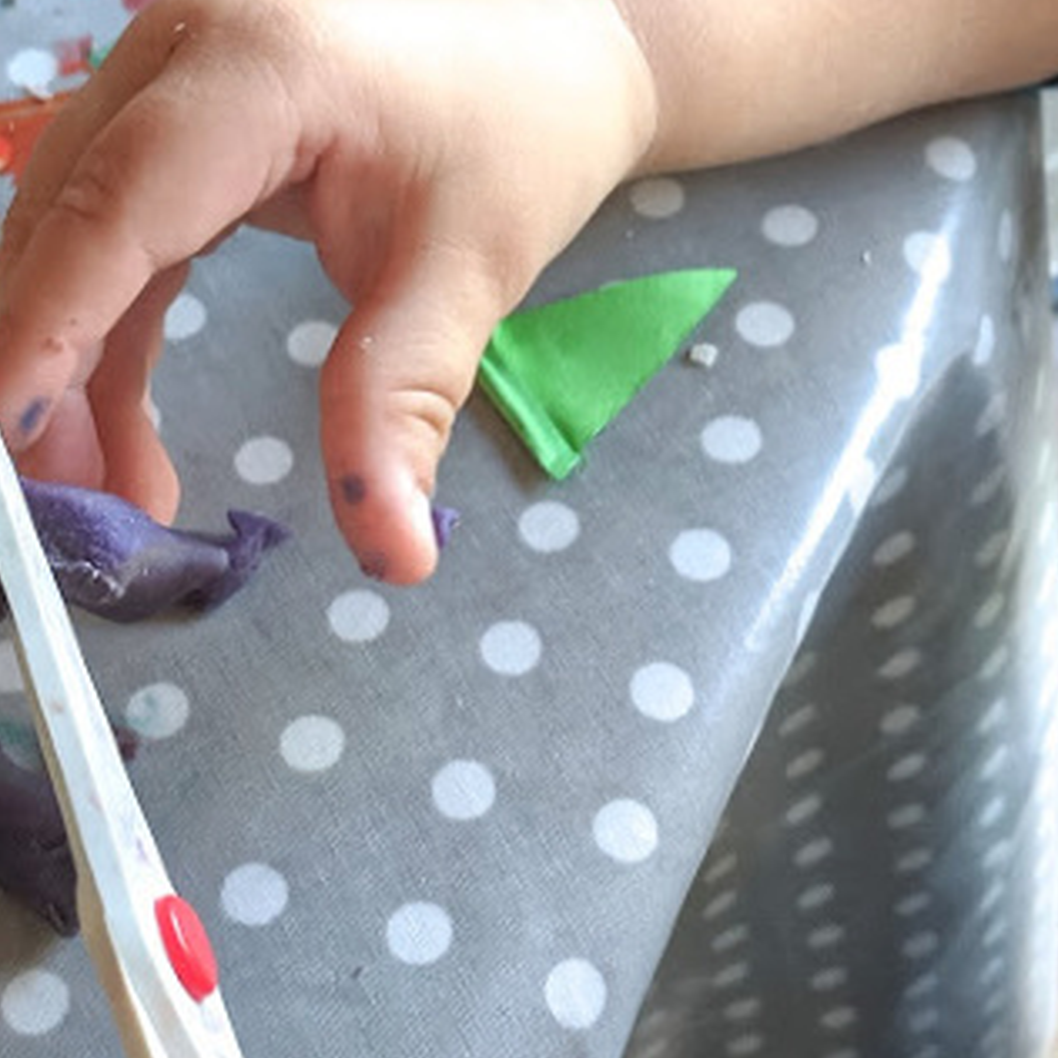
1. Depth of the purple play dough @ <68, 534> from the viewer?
Roughly 315 mm.
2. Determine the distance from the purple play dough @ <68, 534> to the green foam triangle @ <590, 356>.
Roughly 85 mm.
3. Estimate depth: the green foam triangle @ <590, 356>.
Roughly 357 mm.
